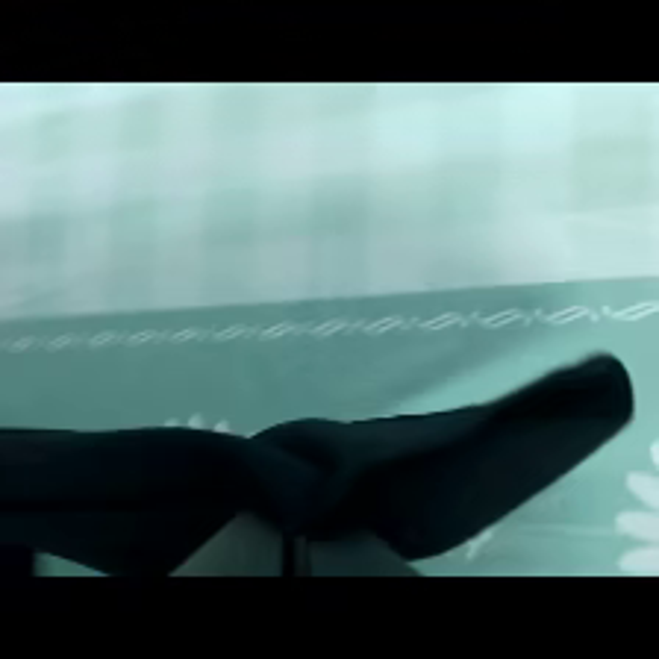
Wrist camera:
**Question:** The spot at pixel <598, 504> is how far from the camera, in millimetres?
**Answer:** 375mm

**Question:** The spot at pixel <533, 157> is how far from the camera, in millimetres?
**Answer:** 411mm

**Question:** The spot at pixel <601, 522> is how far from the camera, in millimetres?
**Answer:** 374mm

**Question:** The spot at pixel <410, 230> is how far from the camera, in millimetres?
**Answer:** 433mm

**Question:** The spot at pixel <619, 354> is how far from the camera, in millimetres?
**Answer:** 380mm

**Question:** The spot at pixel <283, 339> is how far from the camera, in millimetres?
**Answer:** 455mm

